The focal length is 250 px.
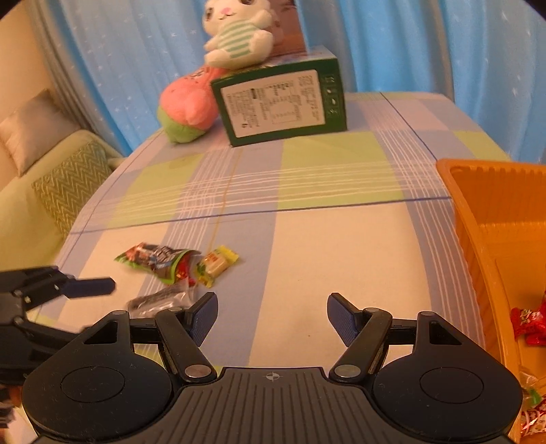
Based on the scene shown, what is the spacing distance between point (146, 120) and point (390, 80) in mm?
1026

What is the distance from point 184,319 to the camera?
0.305ft

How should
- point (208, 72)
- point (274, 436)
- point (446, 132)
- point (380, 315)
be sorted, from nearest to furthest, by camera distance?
1. point (274, 436)
2. point (380, 315)
3. point (446, 132)
4. point (208, 72)

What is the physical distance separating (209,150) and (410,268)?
15.15 inches

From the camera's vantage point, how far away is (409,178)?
274 millimetres

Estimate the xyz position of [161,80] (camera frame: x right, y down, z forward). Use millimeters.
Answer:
(-422, -597, 782)

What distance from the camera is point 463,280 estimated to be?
17.6 centimetres

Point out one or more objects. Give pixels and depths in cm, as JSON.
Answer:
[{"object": "orange tray", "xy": [485, 219], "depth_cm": 19.7}]

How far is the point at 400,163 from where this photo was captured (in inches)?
11.62

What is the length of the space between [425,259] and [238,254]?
179mm

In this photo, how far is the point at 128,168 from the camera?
0.502 meters

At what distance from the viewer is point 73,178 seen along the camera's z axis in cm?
87.6

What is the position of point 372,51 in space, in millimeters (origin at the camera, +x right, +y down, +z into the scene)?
(268, -492, 510)

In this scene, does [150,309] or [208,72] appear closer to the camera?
[150,309]

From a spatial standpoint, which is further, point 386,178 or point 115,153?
point 115,153

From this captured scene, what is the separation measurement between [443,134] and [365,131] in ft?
0.449

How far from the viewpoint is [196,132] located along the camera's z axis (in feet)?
1.540

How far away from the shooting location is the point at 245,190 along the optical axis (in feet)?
1.069
